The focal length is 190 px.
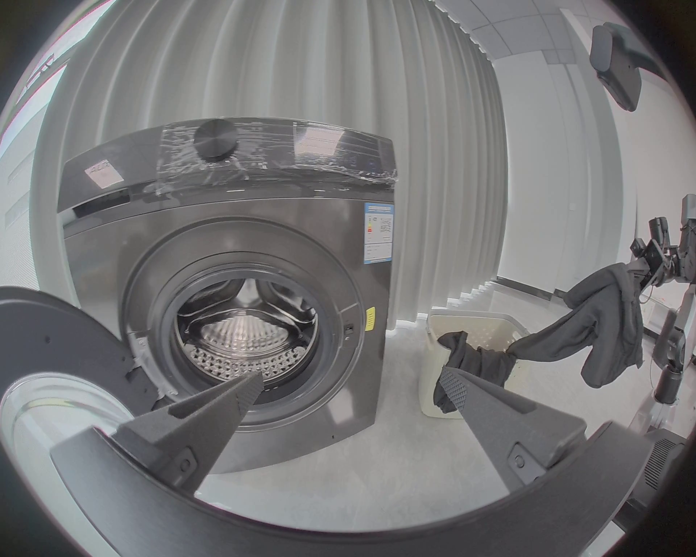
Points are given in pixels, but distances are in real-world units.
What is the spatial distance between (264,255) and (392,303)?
35.93 inches

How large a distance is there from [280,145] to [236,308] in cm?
49.0

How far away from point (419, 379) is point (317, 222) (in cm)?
77.5

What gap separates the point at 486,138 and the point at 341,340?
6.636 ft

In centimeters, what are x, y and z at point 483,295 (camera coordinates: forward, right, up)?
(165.0, 137.1, -17.3)

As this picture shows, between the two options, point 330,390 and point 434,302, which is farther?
point 434,302

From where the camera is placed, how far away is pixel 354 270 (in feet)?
1.105

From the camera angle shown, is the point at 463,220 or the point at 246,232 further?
the point at 463,220

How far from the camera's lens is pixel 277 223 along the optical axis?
25.4 centimetres

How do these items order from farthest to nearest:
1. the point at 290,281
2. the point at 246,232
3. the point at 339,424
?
the point at 339,424 → the point at 290,281 → the point at 246,232

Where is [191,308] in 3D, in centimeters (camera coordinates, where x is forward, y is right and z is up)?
(46.7, -47.5, -9.2)

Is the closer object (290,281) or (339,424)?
(290,281)

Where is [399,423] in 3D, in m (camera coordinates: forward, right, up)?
(0.573, 0.190, -0.531)

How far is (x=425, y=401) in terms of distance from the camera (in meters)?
0.579

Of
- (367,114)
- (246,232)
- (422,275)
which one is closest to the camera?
(246,232)

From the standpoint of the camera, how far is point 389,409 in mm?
633

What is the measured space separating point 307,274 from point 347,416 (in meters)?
0.436

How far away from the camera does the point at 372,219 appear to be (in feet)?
1.057

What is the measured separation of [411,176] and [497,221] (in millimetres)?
1401

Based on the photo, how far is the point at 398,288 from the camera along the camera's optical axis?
1049 millimetres

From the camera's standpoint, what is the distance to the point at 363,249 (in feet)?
1.087

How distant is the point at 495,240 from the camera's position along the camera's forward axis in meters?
1.707

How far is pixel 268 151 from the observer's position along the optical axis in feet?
0.697
